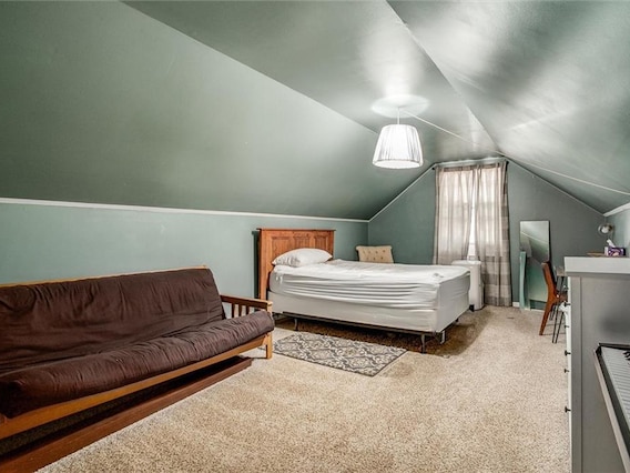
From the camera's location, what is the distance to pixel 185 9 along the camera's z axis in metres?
1.95

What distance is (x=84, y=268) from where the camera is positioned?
3.01 meters

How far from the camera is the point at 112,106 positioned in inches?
96.0

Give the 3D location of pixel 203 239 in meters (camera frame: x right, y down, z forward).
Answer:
(-1.20, 0.03, 3.98)

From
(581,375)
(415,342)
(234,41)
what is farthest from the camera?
(415,342)

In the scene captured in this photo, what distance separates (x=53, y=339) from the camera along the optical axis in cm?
241

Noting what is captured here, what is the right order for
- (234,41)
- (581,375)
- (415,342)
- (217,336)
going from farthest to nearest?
(415,342) > (217,336) > (234,41) > (581,375)

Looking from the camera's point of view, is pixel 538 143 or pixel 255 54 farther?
pixel 538 143

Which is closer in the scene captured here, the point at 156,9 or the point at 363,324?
the point at 156,9

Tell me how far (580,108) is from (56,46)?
2.74m

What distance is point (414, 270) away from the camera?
14.6ft

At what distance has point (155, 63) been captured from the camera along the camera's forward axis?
91.5 inches

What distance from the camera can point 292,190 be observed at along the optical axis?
4.60 metres

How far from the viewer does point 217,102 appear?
112 inches

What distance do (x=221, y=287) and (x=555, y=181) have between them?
4.55 metres

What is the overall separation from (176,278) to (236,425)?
60.6 inches

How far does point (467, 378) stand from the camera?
9.21 ft

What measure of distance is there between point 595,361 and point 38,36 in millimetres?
2860

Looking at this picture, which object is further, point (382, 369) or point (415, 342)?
point (415, 342)

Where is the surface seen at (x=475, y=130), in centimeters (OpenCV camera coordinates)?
(180, -119, 399)

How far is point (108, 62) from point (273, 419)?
7.72ft

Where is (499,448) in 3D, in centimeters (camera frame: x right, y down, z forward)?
(99, 113, 190)

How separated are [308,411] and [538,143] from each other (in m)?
2.90
